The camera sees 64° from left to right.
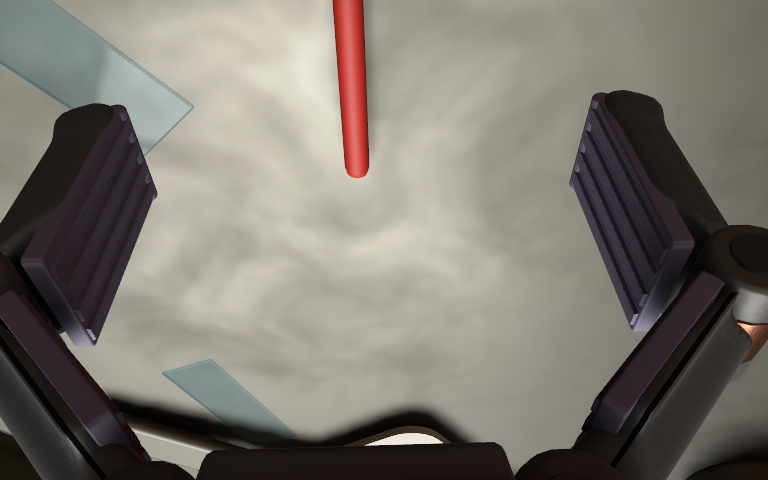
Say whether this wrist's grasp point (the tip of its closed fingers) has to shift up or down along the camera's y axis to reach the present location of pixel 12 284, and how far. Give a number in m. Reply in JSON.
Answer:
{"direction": "down", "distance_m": 0.028}

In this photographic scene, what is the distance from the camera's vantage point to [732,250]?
93 millimetres

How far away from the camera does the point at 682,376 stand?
0.08 meters

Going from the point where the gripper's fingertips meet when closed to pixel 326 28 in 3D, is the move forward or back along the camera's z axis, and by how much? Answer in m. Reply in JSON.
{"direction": "forward", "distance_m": 0.036}

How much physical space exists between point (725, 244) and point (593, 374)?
22.8 cm

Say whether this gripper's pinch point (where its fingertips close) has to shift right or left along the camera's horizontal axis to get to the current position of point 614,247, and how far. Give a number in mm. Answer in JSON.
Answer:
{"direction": "right", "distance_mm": 49}

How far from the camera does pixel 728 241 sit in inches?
3.72

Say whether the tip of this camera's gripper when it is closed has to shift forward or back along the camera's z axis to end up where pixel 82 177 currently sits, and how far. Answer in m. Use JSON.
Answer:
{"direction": "back", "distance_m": 0.026}

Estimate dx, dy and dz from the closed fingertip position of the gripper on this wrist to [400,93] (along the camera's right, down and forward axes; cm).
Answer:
(1.0, -2.4, 5.2)

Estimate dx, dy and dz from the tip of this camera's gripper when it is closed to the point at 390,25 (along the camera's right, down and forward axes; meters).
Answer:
(0.007, -0.039, 0.036)

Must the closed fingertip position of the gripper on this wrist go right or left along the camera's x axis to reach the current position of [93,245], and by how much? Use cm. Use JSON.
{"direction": "left", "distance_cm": 4.8}

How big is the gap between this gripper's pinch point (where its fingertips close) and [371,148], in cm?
6.7

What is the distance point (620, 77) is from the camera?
0.18 metres

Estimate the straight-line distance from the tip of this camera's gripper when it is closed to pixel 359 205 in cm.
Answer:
8.5

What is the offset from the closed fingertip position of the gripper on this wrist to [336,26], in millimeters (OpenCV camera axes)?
(-8, -35, 27)

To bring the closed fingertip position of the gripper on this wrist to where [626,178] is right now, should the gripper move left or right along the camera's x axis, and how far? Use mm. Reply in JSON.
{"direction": "right", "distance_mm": 49}

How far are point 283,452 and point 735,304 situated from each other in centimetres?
7.0

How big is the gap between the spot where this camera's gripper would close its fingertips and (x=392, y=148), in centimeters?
6.8

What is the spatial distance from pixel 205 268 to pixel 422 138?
0.340 ft

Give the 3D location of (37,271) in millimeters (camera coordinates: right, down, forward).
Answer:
(-55, 5, 97)
